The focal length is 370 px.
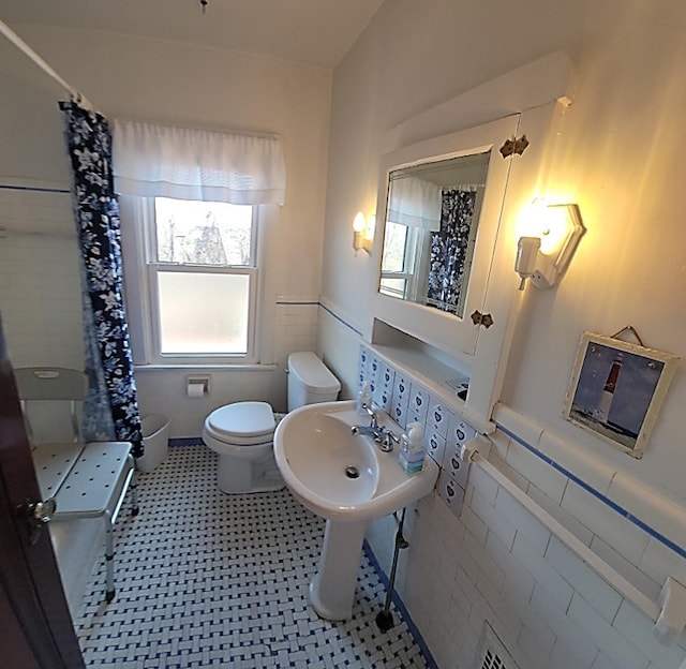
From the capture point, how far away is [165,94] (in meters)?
1.98

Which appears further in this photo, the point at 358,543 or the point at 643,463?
the point at 358,543

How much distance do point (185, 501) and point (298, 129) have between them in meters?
2.23

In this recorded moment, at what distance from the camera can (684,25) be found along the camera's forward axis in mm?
616

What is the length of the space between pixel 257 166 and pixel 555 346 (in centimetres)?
186

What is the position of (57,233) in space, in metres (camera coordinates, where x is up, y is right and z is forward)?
(0.55, -1.54, 2.00)

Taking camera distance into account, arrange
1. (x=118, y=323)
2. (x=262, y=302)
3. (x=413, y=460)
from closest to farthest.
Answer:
(x=413, y=460) < (x=118, y=323) < (x=262, y=302)

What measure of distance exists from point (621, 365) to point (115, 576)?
2.03 m

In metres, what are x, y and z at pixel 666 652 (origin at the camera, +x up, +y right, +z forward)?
(-0.56, 0.57, 0.66)

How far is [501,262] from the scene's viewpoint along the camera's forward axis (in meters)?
0.96

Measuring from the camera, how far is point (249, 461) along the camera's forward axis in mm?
2086

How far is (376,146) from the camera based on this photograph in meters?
1.61

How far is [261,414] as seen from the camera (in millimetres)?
2156

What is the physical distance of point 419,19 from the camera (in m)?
1.30

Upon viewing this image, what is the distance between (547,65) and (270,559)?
2052 millimetres

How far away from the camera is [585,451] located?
787 millimetres

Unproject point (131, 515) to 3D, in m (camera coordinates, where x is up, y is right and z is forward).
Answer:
(-0.94, -1.10, 1.93)

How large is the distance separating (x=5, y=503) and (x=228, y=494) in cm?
158

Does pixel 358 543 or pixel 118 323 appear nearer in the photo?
pixel 358 543

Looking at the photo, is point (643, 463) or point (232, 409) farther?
point (232, 409)

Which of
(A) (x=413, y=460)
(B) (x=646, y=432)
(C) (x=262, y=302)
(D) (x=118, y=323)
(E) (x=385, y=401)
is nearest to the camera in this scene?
(B) (x=646, y=432)

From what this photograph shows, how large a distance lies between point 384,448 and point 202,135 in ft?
6.11

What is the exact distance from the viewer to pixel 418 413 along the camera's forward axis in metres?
1.36
